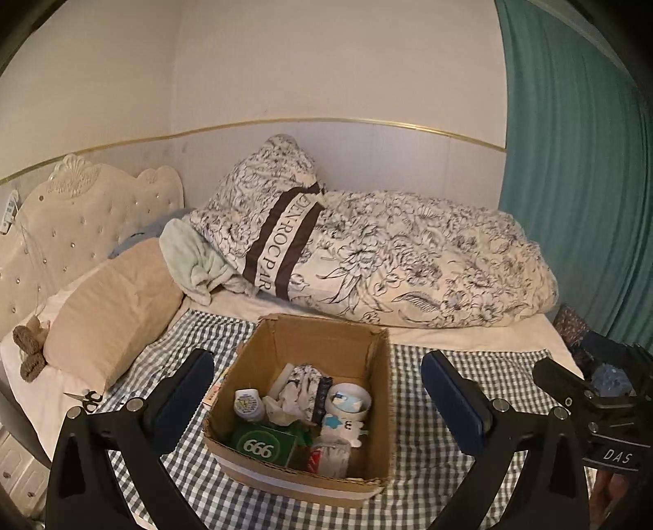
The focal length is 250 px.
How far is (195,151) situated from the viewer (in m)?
1.359

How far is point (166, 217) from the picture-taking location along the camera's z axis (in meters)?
1.293

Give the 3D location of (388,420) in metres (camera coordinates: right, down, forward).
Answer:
(0.080, 0.193, 0.266)

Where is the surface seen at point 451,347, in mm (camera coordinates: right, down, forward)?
(324, 206, 567)

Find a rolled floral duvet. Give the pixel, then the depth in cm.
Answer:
(388, 253), 65.2 cm

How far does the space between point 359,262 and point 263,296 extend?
32.1 centimetres

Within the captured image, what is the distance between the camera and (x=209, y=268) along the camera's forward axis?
709 mm

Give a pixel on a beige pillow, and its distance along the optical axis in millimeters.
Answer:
[114,302], 472 millimeters

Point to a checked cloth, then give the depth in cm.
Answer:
(429, 470), 28.8 cm

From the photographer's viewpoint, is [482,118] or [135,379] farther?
[482,118]

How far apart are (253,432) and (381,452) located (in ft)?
0.585

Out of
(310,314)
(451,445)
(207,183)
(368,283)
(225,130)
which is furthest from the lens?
(207,183)

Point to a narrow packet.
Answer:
(214, 392)

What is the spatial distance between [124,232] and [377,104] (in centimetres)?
146.8

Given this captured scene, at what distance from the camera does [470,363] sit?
509 millimetres

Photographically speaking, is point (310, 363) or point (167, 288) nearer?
point (310, 363)

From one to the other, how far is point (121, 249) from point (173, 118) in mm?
1004

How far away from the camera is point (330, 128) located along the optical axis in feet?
3.821

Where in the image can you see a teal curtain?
(581, 183)

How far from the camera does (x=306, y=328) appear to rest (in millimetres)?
442

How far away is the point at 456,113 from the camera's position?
3.202 feet

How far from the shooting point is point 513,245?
0.706 m

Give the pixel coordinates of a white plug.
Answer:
(248, 404)
